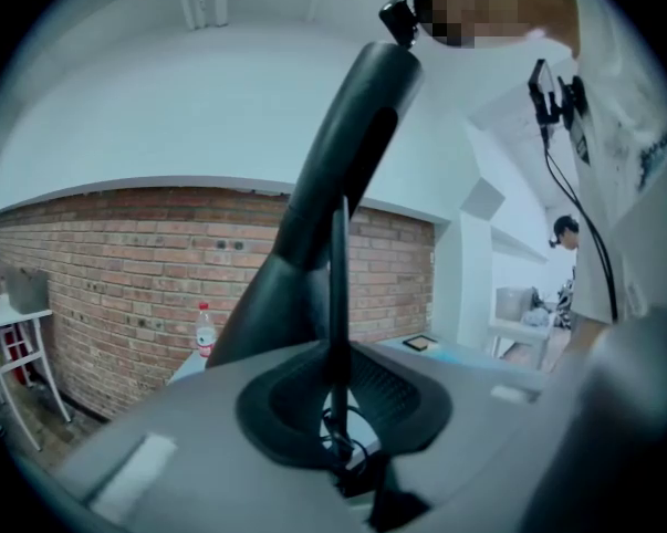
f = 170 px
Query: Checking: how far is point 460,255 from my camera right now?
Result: 780 mm
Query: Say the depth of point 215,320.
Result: 578 mm
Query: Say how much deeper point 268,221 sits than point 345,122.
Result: 568 mm
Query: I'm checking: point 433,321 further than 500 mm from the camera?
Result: yes
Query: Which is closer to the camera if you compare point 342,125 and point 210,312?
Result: point 342,125
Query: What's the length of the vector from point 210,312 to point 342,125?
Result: 750 mm
